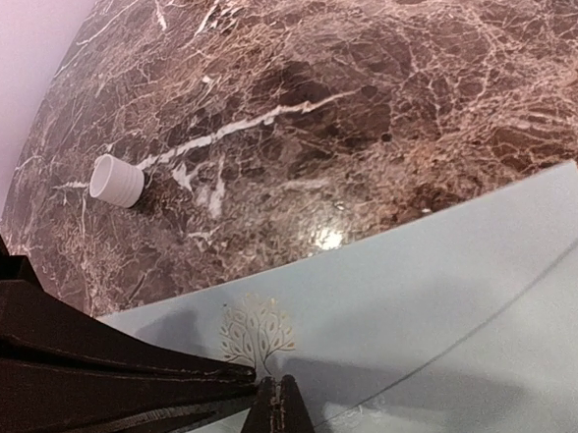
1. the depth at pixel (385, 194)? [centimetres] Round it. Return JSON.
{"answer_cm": 10}
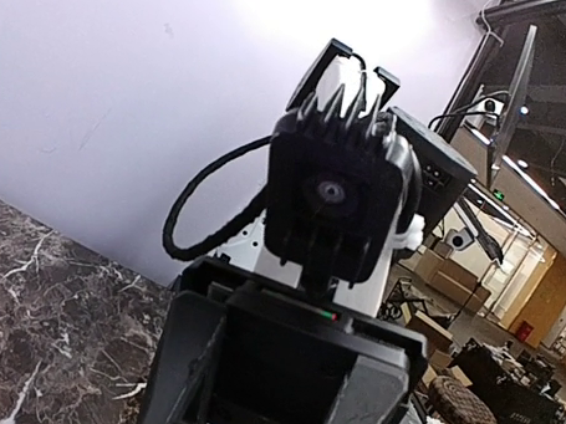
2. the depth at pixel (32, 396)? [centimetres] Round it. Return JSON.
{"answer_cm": 33}
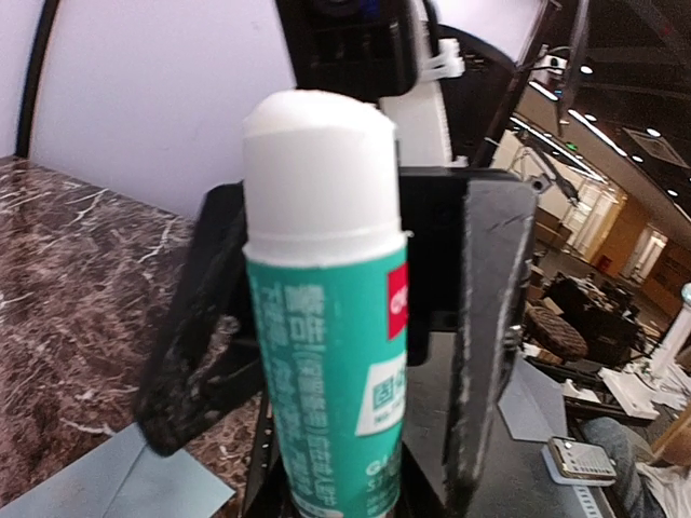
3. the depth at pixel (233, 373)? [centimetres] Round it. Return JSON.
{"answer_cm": 10}
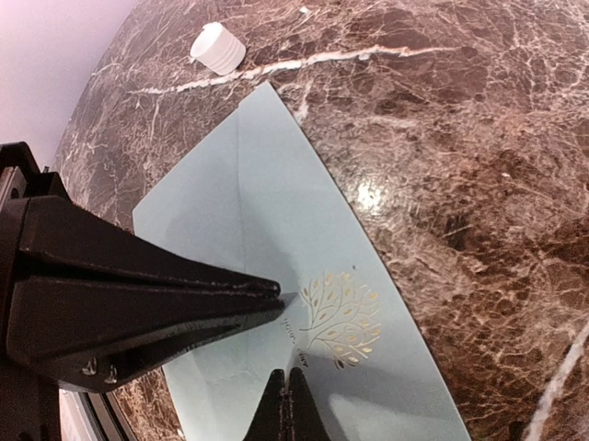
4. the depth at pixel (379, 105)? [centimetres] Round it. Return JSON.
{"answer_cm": 10}
